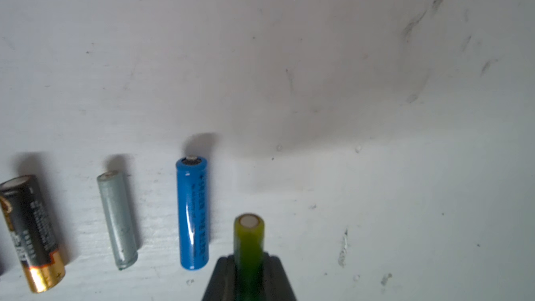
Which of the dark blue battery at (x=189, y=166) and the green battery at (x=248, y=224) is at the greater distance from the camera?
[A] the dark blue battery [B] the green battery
A
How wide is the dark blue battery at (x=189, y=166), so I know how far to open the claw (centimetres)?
1.3 cm
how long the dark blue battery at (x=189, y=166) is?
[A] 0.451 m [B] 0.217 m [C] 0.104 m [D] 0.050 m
D
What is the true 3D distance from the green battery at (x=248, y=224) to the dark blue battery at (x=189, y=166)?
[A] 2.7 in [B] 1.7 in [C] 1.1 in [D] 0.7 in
B
